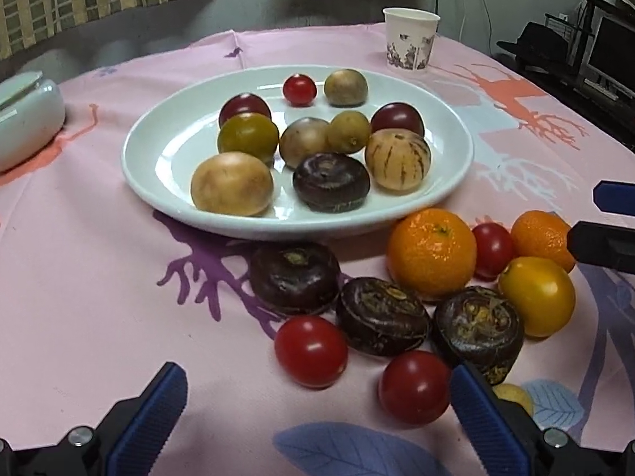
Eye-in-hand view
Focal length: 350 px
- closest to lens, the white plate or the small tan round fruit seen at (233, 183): The small tan round fruit.
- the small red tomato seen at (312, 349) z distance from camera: 5.1 in.
